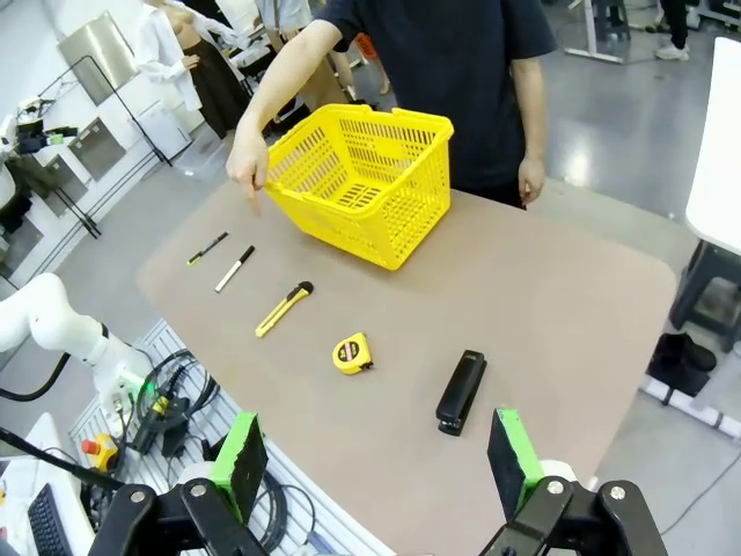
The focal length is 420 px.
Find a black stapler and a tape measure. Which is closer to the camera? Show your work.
Black stapler: pixel (454, 405), depth ≈ 53.9 cm
Tape measure: pixel (351, 356), depth ≈ 66.1 cm
Compare the depths: 53.9 < 66.1
Closer to the camera: black stapler
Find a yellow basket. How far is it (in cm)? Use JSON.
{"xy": [359, 174], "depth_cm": 94.8}
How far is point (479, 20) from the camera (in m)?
0.68
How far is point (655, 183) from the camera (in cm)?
181.6
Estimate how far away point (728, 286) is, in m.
1.30
